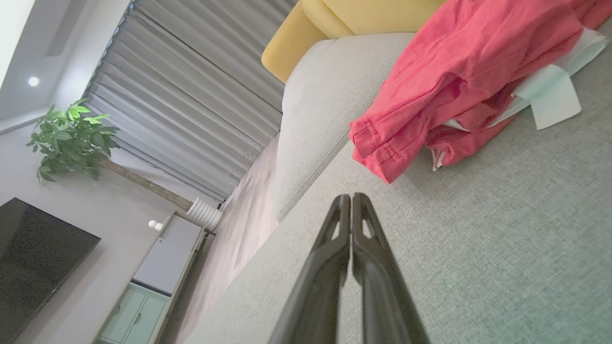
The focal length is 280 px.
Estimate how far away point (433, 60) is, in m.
0.21
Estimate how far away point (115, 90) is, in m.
3.21
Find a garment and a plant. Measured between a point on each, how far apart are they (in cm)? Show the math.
Garment: at (474, 65), depth: about 15.9 cm
Plant: at (73, 140), depth: about 261.4 cm
Gap across the image: about 272.8 cm
Depth gap = 261.4 - 15.9 = 245.5 cm
Straight-line distance = sqrt(gap across the image^2 + depth gap^2) = sqrt(272.8^2 + 245.5^2) = 367.0 cm
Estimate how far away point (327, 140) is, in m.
0.63
